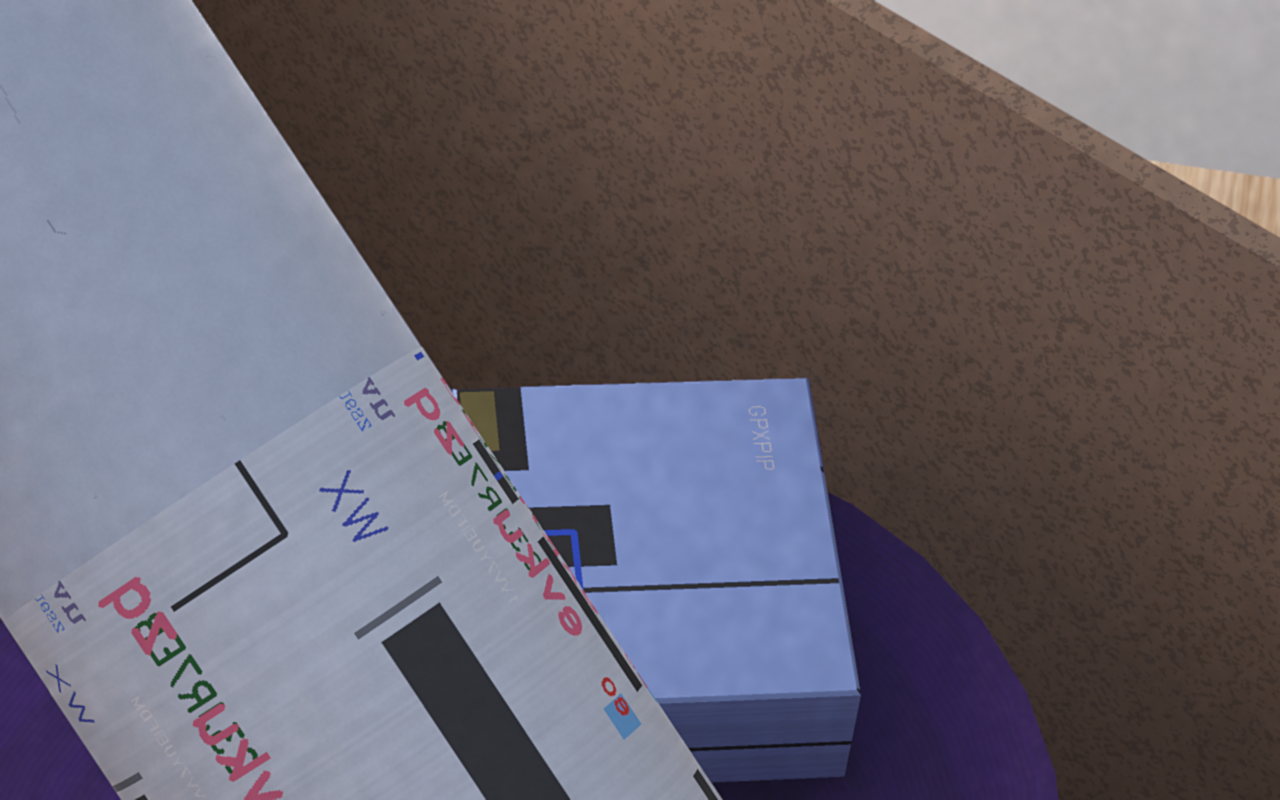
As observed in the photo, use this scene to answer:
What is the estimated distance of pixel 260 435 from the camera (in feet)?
2.067

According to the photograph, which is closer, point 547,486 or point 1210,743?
point 547,486

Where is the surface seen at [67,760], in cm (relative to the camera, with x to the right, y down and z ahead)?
(-12.1, 7.6, 80.0)

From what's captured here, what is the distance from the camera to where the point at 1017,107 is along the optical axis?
77.7 cm

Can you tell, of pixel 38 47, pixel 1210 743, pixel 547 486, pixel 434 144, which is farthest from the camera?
pixel 434 144

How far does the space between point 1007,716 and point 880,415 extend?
124 mm

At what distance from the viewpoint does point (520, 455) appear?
2.564 ft

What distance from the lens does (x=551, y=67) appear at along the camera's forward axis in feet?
2.892

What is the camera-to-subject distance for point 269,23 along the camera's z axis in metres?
0.956

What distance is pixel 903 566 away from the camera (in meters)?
0.800

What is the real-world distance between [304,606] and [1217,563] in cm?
26.6

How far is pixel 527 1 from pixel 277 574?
274 mm

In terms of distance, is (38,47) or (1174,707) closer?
(38,47)

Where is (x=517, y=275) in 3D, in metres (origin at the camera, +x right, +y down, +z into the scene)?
(-0.031, -0.031, 0.949)

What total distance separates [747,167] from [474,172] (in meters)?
0.103

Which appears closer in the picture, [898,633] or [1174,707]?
[898,633]

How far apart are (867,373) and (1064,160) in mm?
110

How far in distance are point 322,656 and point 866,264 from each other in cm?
25.0

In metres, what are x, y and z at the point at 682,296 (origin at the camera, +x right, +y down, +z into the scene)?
(0.010, -0.025, 0.903)

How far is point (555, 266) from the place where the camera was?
93.4 centimetres

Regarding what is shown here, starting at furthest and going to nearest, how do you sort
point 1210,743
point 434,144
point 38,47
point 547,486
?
point 434,144 → point 1210,743 → point 547,486 → point 38,47

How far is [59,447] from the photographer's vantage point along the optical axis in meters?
0.629

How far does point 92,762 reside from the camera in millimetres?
801
